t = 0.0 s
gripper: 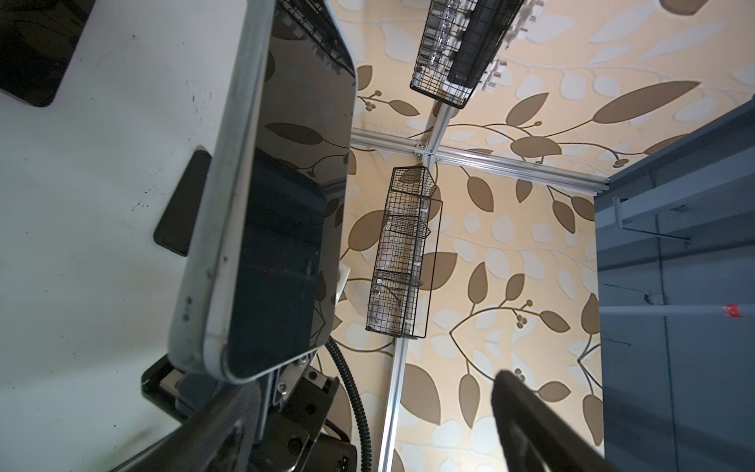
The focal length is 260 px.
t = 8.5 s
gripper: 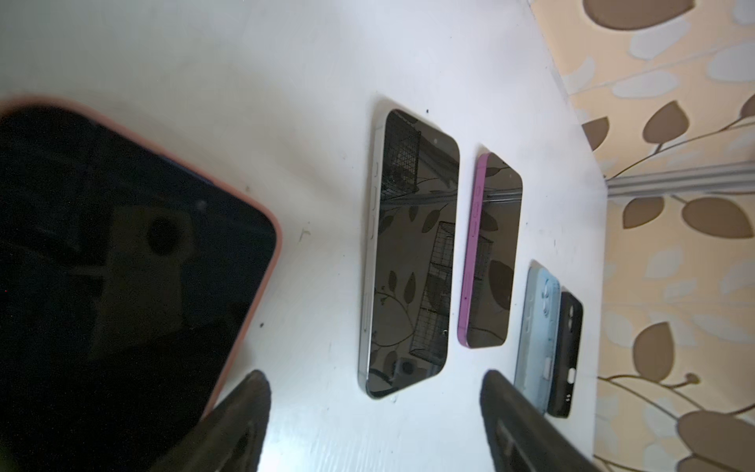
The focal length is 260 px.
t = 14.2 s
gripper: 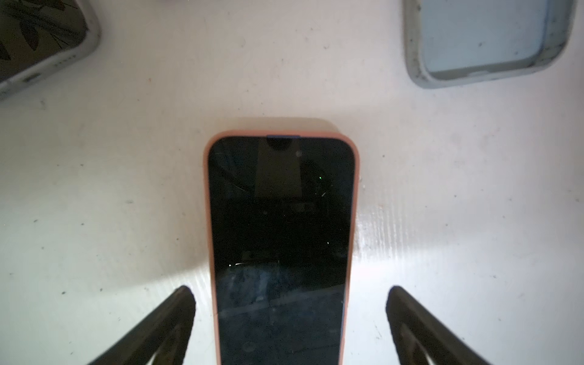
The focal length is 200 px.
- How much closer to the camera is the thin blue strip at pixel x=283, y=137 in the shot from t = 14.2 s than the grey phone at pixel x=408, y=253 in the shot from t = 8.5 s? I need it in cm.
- 5.7 centimetres.
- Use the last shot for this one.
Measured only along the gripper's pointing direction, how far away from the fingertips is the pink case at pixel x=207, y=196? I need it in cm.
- 2.4 centimetres.
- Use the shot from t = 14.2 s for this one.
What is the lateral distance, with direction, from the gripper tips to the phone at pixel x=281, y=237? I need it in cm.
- 0.4 centimetres left.
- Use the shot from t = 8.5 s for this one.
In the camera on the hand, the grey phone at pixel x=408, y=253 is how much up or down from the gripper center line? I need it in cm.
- 1.1 centimetres up.
